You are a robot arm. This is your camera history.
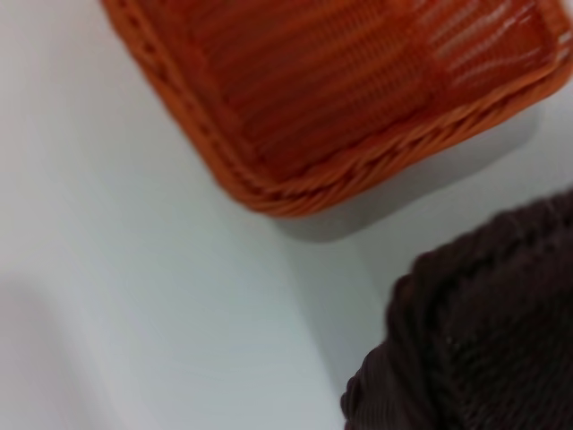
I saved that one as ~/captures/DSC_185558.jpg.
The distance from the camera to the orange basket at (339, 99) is 13 inches.
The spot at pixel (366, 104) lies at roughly 13 inches from the camera.
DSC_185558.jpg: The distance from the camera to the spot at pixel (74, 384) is 11 inches.
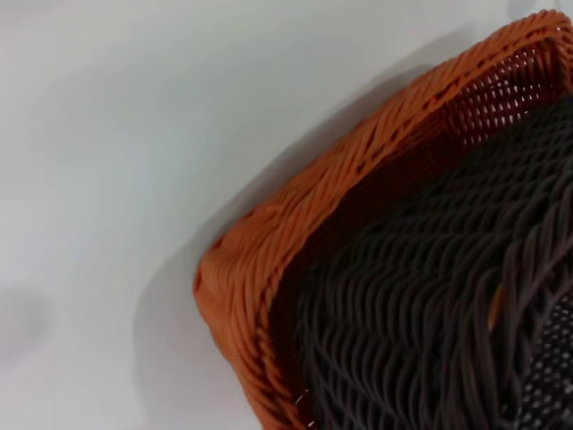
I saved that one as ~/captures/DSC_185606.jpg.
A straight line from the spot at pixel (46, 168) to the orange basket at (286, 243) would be 4 inches long.
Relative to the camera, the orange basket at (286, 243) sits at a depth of 8 inches.
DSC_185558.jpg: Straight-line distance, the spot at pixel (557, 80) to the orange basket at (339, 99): 5 inches.
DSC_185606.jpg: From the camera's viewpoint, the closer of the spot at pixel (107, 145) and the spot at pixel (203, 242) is the spot at pixel (107, 145).
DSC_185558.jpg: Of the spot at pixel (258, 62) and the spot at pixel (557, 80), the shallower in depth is the spot at pixel (557, 80).
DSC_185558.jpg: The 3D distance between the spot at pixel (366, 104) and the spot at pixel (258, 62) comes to 3 inches.
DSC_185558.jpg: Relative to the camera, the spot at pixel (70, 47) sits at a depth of 13 inches.
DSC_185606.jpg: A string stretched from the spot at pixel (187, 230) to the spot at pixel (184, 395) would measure 4 inches.
